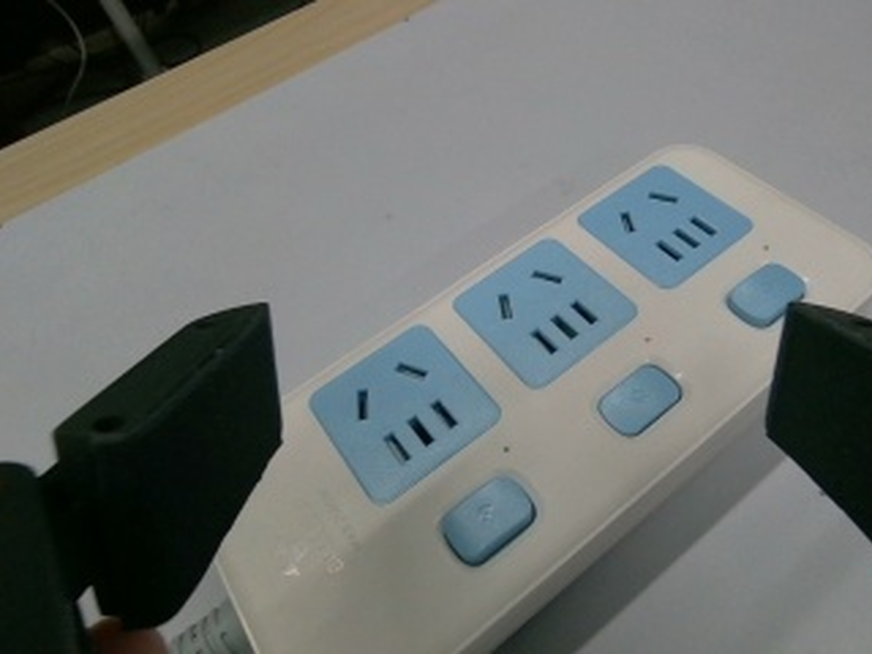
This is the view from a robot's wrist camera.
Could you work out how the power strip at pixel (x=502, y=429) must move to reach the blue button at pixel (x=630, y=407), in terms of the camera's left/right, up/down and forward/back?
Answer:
right: 1 in, up: 0 in, back: 0 in
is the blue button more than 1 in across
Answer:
no
